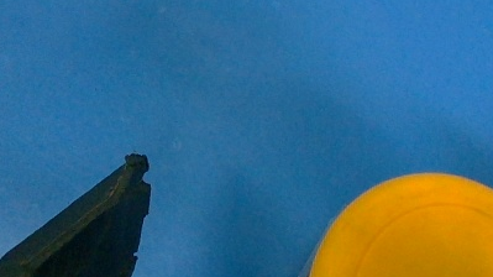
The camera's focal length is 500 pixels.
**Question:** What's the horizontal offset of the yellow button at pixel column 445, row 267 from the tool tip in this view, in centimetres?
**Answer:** right 1.1 cm

